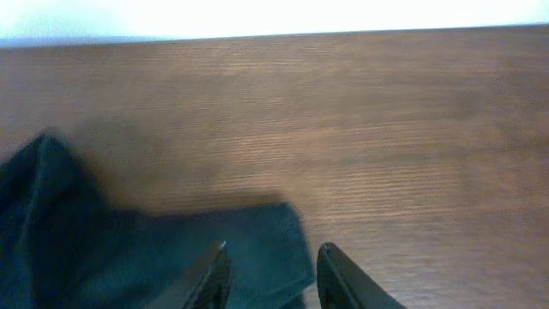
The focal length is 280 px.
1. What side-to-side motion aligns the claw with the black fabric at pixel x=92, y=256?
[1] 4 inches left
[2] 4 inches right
[1]
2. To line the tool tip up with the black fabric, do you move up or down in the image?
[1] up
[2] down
[2]
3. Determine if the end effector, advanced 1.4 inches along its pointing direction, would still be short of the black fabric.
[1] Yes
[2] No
[1]
